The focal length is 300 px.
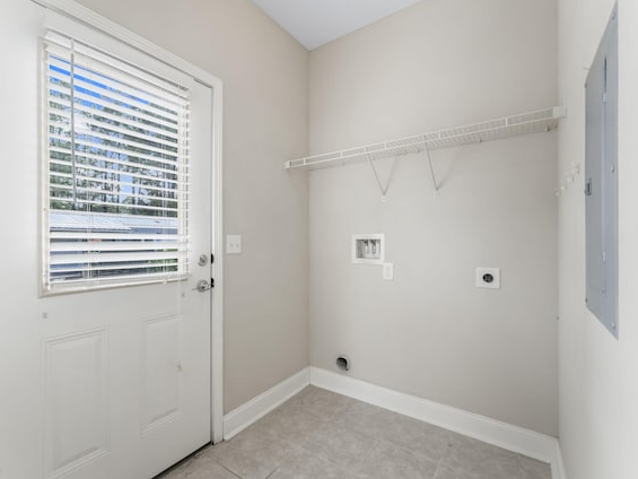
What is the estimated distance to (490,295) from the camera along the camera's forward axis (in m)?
1.87

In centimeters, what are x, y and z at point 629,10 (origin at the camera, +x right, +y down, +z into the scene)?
(65, -48, 66)

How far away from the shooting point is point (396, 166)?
2.20m

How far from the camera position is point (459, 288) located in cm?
197

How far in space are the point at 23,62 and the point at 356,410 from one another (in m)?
2.58

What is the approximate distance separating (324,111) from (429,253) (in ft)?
4.72

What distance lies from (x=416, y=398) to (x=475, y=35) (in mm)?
2376

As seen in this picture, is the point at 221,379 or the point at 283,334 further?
the point at 283,334

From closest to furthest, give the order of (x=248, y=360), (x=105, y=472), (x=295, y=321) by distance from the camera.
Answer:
(x=105, y=472) → (x=248, y=360) → (x=295, y=321)

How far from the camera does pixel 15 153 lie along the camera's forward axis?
1.09 m

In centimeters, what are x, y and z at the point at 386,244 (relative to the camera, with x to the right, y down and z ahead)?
(49, 4, 225)

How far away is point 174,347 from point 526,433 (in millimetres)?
2026

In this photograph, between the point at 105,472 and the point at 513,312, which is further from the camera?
the point at 513,312

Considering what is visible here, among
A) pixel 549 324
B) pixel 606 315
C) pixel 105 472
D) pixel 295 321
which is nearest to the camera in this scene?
pixel 606 315

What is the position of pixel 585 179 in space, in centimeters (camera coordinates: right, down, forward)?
(90, -20, 106)

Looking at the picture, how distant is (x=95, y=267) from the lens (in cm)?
132

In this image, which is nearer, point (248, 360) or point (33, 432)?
point (33, 432)

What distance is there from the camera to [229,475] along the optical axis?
1590 mm

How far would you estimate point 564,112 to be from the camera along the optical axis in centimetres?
144

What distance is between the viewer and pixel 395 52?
220 centimetres

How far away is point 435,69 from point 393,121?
401 mm

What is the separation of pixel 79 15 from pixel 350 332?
94.5 inches

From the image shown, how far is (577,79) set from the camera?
123cm
